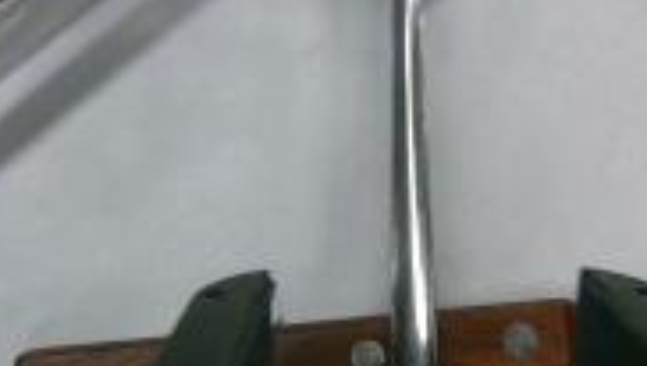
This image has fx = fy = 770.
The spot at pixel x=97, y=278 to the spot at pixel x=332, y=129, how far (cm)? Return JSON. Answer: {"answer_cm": 5.2}
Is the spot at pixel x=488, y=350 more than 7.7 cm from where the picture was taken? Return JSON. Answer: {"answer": true}
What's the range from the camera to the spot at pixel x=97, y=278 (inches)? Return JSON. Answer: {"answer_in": 5.7}
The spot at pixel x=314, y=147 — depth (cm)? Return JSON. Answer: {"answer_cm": 15.0}
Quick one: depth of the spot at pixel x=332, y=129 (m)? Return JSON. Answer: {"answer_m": 0.150}
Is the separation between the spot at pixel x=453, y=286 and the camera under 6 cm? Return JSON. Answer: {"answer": false}
